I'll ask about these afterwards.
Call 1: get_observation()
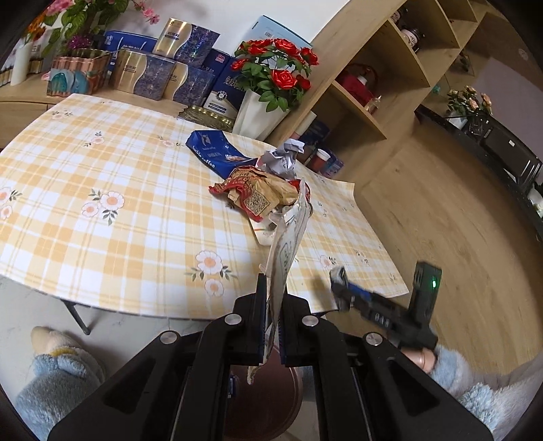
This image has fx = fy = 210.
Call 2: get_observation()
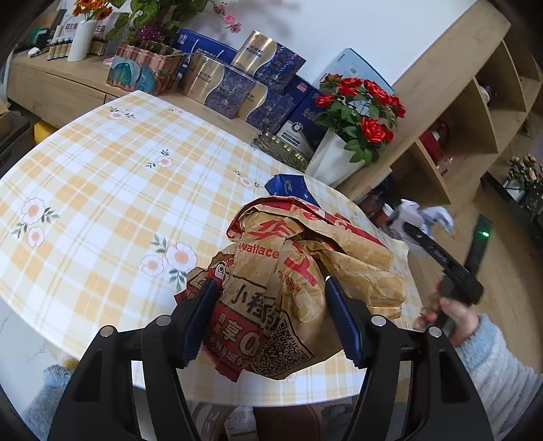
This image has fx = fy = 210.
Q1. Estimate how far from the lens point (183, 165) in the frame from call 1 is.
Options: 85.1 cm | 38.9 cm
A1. 38.9 cm

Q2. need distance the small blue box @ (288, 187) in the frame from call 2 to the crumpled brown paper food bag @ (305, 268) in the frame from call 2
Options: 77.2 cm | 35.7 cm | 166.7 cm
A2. 35.7 cm

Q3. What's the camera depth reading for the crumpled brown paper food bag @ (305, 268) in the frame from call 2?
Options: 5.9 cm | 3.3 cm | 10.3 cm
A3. 10.3 cm

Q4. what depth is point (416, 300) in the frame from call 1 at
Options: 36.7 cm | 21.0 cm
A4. 21.0 cm

